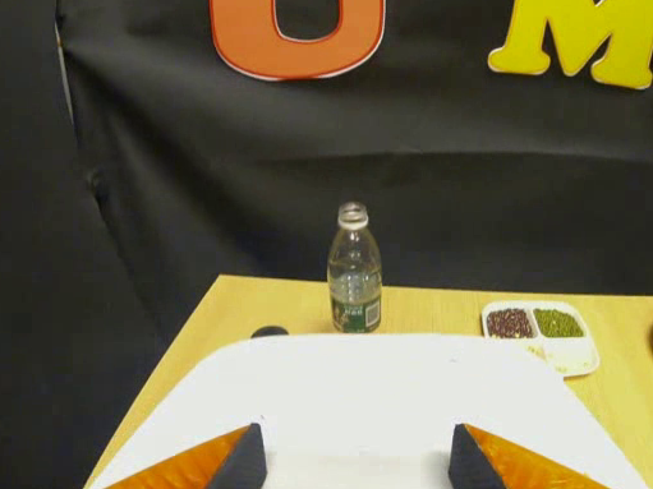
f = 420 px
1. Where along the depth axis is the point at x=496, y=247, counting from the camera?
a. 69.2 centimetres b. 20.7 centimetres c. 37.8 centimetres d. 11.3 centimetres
a. 69.2 centimetres
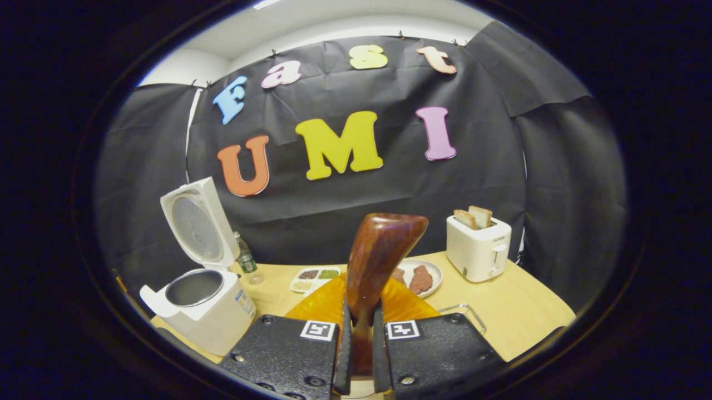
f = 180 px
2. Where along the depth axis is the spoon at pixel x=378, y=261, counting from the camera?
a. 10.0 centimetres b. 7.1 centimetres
b. 7.1 centimetres
